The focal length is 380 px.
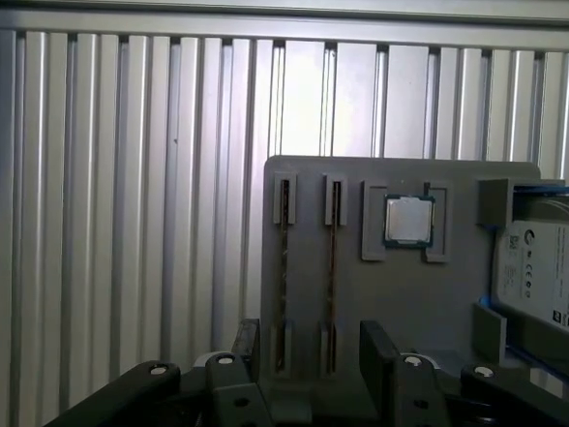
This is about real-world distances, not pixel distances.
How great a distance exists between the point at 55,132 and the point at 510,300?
354 millimetres

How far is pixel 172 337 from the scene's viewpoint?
298 millimetres

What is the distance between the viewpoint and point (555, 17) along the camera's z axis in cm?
28.3

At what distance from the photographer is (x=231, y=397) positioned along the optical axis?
88mm

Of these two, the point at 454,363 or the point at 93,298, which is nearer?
the point at 454,363

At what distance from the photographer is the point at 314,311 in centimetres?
28.8

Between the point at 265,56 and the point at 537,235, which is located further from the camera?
the point at 265,56

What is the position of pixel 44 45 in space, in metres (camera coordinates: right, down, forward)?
(-0.185, -0.129, 0.291)

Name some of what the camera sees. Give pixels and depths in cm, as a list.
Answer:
- ram (284, 266): 28.6 cm
- hard drive (544, 266): 22.7 cm
- square chip (408, 221): 27.3 cm

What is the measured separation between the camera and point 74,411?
0.272 ft

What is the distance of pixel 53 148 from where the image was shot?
0.29 metres

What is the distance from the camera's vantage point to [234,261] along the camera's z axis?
29.5 centimetres

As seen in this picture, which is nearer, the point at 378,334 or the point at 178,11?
the point at 378,334

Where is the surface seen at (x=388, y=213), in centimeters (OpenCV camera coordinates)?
(7.4, 0.0, 27.3)

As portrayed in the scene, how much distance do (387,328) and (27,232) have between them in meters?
0.29

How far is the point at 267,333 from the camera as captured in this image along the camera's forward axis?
0.916 feet

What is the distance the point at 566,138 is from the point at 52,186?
0.40 meters

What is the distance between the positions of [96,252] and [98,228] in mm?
19
